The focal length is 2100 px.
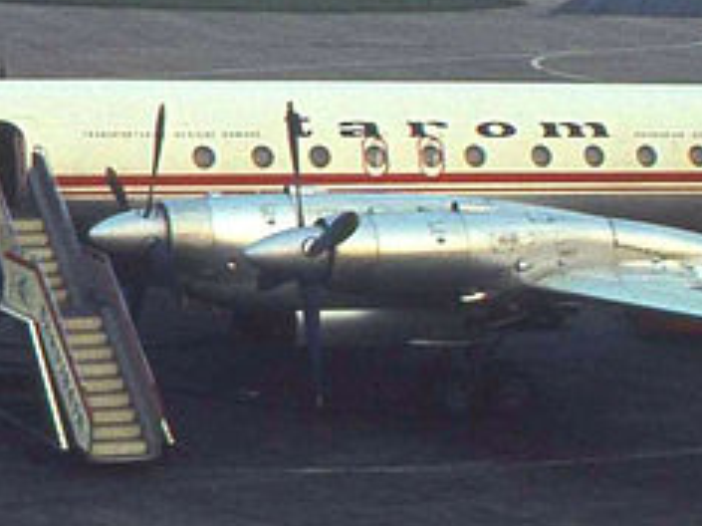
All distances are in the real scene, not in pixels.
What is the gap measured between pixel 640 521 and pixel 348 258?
5260 millimetres

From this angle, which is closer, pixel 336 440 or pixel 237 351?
pixel 336 440

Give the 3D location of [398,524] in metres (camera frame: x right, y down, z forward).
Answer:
(0.57, 3.12, 25.05)

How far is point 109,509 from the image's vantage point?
25.4 metres

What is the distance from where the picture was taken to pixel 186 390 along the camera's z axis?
31883mm

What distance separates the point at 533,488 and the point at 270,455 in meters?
3.65

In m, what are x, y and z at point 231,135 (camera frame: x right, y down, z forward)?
(-1.81, -1.92, 31.84)

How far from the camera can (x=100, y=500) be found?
25801mm

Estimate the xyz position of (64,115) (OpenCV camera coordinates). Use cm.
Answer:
(-429, -221, 3156)

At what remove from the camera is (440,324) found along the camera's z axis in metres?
29.2

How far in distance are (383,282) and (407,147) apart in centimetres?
479

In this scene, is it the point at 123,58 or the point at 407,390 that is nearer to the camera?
the point at 407,390

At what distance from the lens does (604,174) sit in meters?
32.9

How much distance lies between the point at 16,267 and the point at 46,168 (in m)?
2.59

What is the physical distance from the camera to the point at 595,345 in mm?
35812

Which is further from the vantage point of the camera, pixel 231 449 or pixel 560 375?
pixel 560 375

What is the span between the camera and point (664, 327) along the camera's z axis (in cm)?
3594

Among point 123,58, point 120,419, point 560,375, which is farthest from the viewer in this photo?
point 123,58

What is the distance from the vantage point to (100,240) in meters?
28.3

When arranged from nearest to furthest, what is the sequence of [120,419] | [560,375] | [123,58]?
[120,419], [560,375], [123,58]

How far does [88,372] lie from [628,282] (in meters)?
7.39

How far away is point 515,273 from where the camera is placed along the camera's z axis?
28.6m

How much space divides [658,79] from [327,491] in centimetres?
5056
